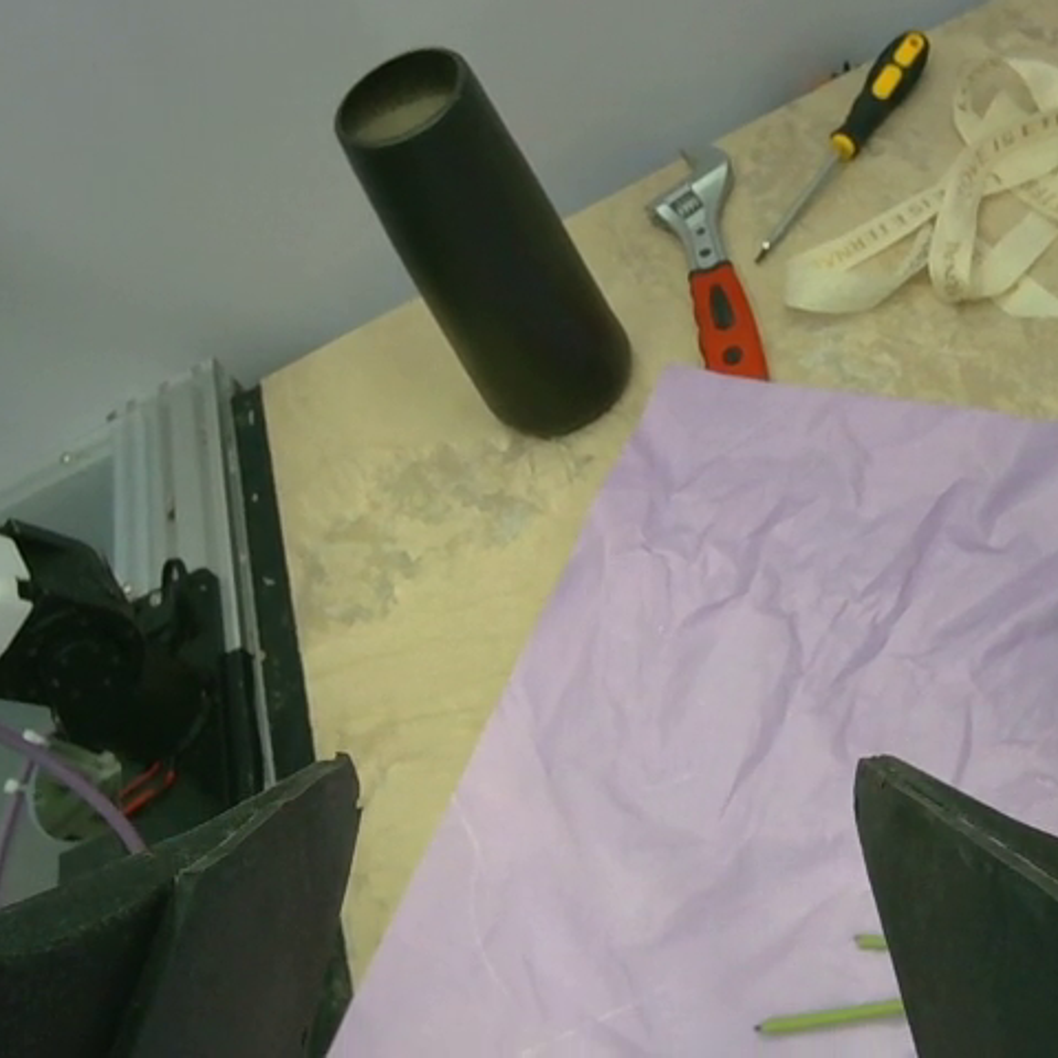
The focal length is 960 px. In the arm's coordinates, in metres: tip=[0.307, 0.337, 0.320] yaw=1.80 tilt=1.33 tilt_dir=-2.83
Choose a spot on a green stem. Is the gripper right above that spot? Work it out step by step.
Green stem: at (847, 1015)
Where the gripper would land: (833, 1015)
Offset right in the image ≈ 0.005 m
Offset up in the image ≈ 0.000 m
Image right, in the arm's axes = (cos(yaw), sin(yaw)) = (cos(1.80), sin(1.80)) = (-0.227, 0.974)
Image up, in the arm's axes = (-sin(yaw), cos(yaw)) = (-0.974, -0.227)
Move = offset right × image right + offset up × image up = 0.005 × (-0.227, 0.974) + 0.000 × (-0.974, -0.227) = (-0.001, 0.005) m
Goal = tip + move = (0.307, 0.337) + (-0.001, 0.005) = (0.306, 0.342) m
Length of the move = √((-0.001)² + 0.005²) = 0.005 m
Lined up (within 0.02 m)? 0.005 < 0.02, so yes
